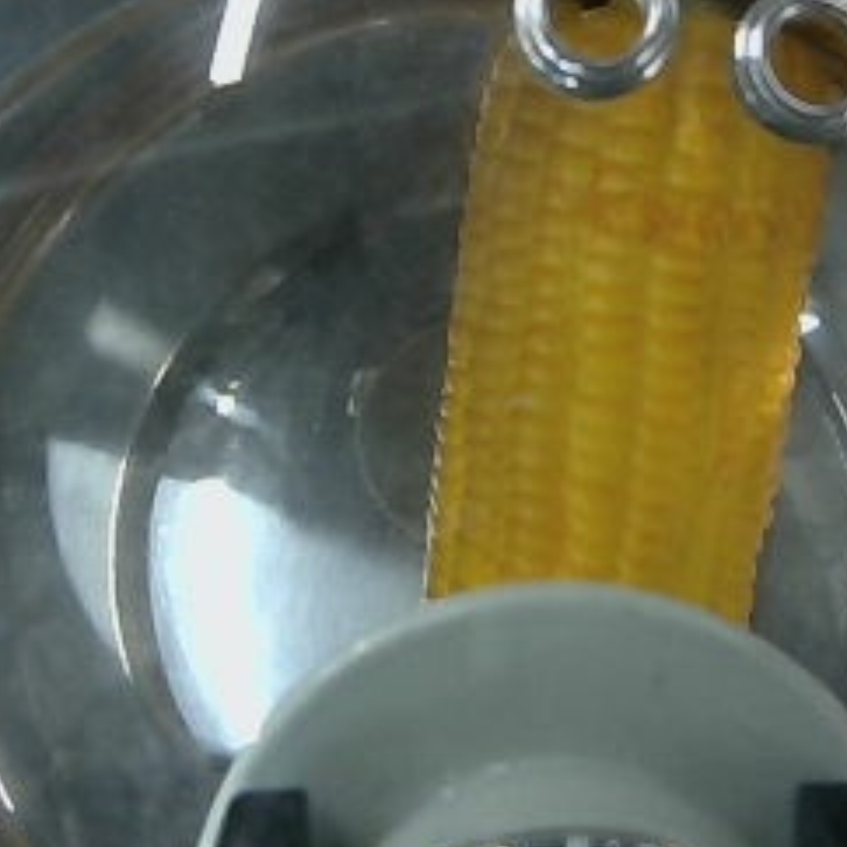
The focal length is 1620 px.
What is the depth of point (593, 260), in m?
0.218
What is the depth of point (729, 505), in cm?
22.4
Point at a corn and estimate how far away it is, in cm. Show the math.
Position in the image: (642, 232)
Edges: (455, 284), (795, 327)
Size in the image = √((795 − 455)² + (327 − 284)²) = 343 px
Actual size ≈ 4.8 cm
Distance from the camera = focal length × actual size ÷ size in the image = 1620 × 4.8 ÷ 343 = 22.7 cm
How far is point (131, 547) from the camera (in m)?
0.275
